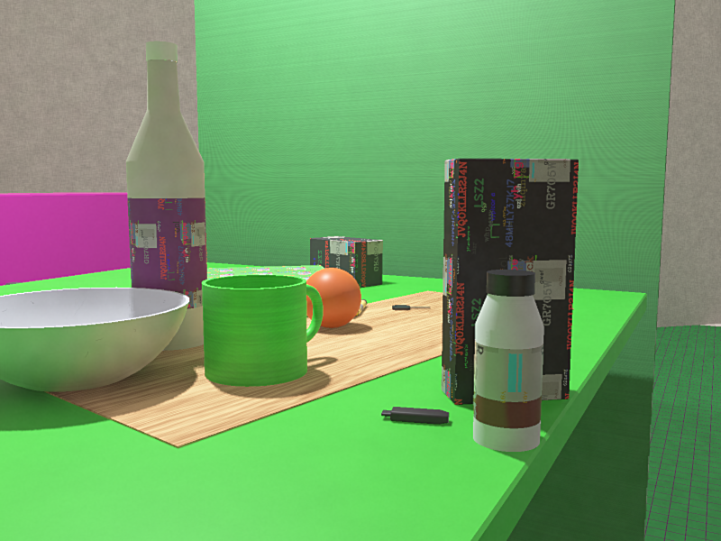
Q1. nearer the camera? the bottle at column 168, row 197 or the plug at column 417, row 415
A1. plug

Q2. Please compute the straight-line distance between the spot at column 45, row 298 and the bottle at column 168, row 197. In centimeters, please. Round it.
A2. 15

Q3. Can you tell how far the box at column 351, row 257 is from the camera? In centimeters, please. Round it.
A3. 107

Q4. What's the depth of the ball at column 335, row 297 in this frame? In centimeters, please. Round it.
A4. 73

